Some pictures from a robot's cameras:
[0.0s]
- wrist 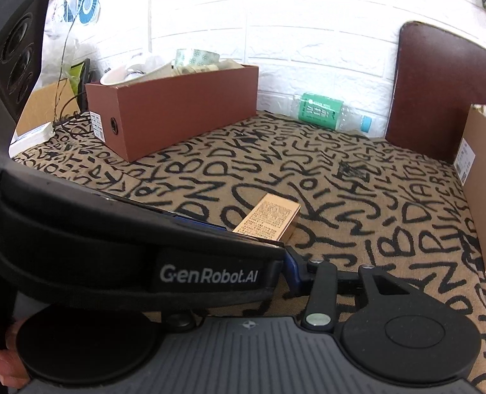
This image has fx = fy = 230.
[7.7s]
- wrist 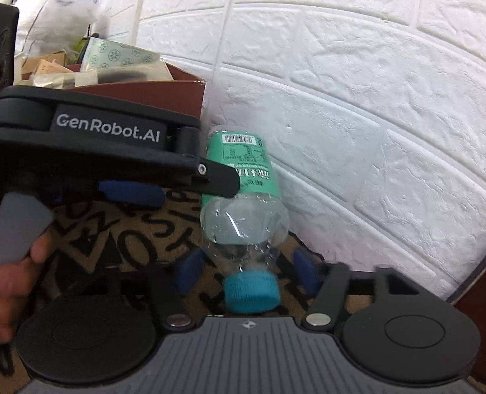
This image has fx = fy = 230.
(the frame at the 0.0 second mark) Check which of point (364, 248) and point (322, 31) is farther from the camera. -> Point (322, 31)
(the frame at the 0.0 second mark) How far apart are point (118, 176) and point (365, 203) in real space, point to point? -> Approximately 28.5 centimeters
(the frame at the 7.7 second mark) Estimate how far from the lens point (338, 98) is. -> Approximately 15.9 centimeters
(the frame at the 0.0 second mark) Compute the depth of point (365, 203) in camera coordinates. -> Approximately 21.7 centimeters
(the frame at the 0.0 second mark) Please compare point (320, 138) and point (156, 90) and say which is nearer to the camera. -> Point (156, 90)
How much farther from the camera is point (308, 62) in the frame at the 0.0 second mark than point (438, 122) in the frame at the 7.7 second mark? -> 29.2 centimeters
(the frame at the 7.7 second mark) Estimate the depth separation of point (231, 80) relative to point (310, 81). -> Approximately 6.3 centimeters
